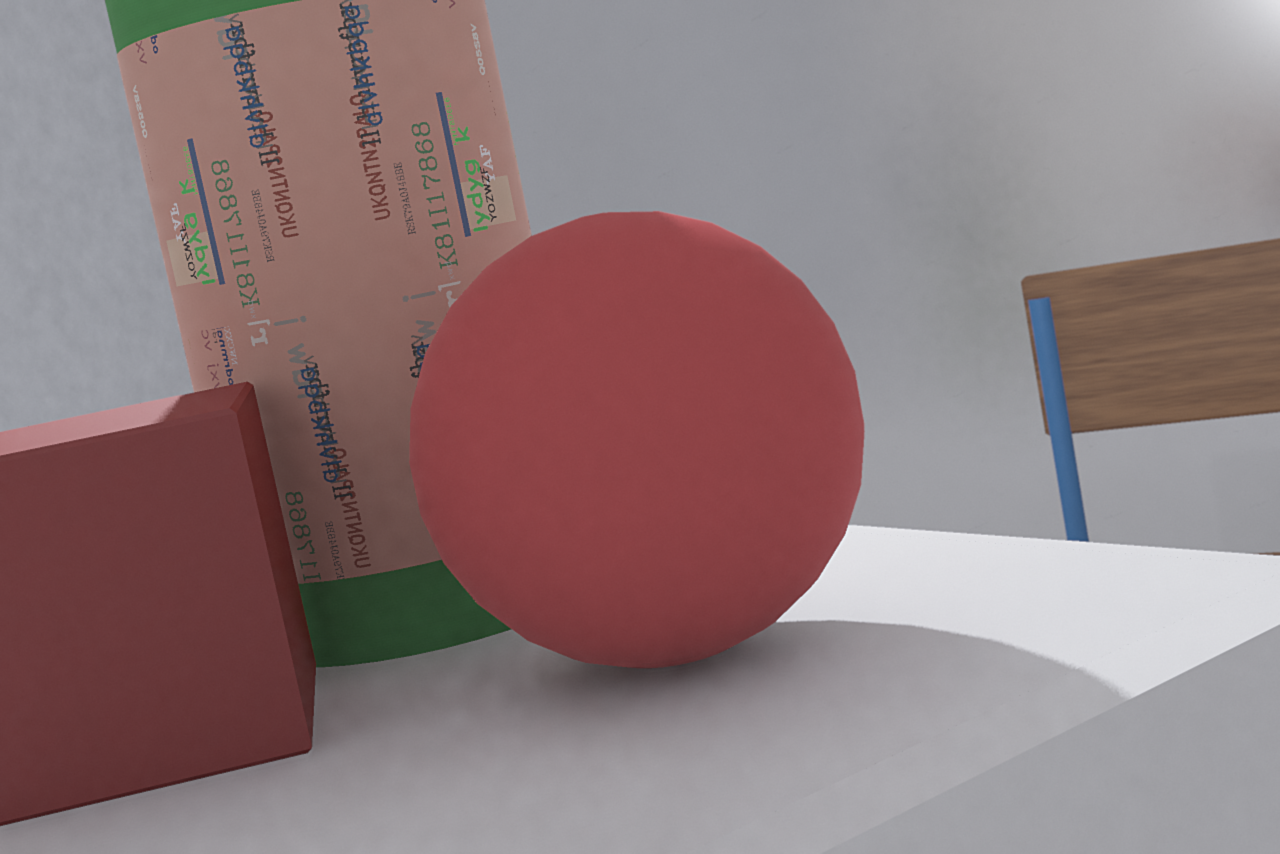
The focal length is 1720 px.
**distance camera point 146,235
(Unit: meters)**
4.649

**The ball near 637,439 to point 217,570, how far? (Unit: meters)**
0.064

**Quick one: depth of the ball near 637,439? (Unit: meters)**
0.220

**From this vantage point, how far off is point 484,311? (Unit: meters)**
0.234

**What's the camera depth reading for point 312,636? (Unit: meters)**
0.294

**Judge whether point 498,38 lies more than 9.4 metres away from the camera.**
No.

